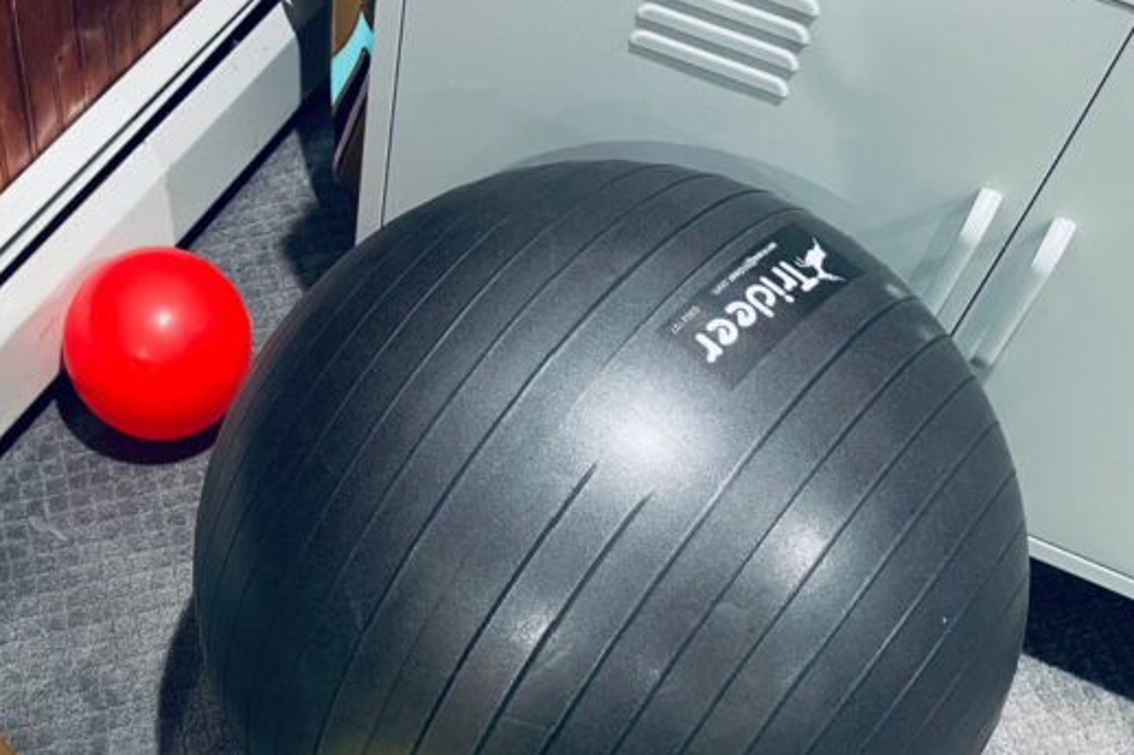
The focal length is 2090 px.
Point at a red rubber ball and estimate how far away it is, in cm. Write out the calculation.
Location: (156, 342)
Edges: (147, 248), (169, 436)
Apparent size = √((169 − 147)² + (436 − 248)²) = 189 px
Actual size ≈ 15.1 cm
Distance from the camera = focal length × actual size ÷ apparent size = 2090 × 15.1 ÷ 189 = 167.0 cm
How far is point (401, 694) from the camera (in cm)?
119.1
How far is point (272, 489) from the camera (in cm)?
124.9
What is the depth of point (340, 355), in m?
1.250
